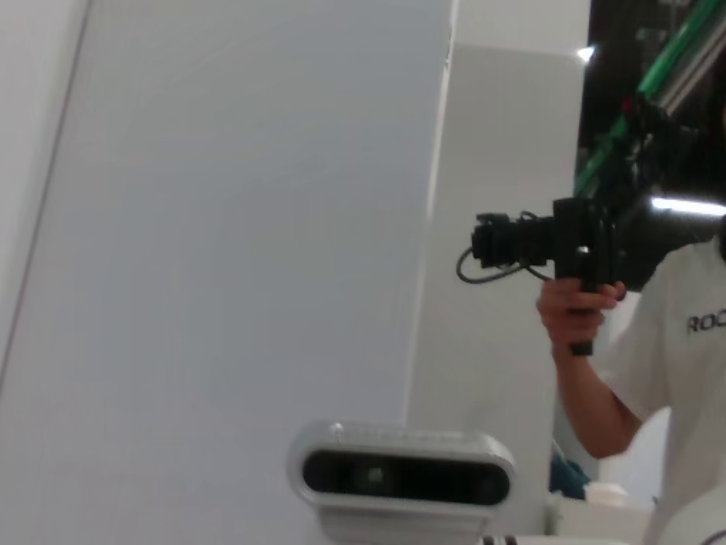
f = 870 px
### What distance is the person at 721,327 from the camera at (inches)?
43.9in

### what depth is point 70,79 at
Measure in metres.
0.898m

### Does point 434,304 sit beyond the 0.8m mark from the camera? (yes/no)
yes

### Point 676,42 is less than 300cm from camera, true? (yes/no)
no

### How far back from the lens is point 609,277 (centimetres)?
102.2cm

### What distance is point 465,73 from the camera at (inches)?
81.7in

